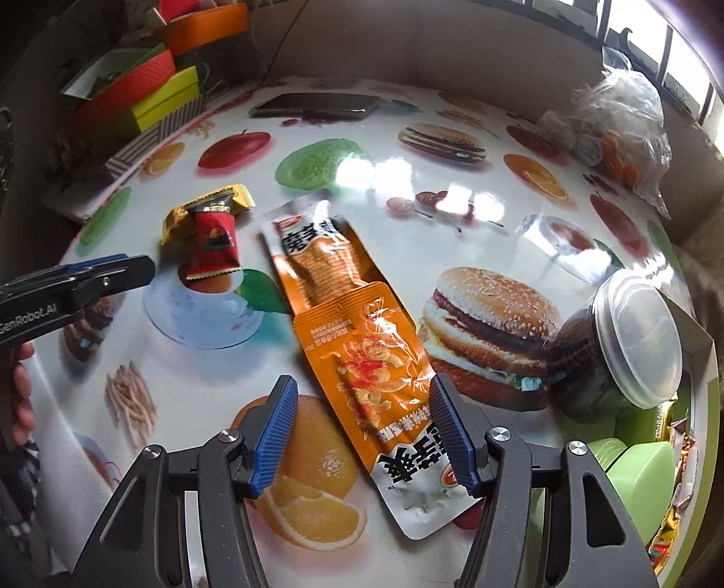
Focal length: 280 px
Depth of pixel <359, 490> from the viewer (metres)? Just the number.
0.105

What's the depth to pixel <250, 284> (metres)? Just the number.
0.156

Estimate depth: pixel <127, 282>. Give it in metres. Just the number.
0.117

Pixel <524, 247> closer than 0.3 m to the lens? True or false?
true

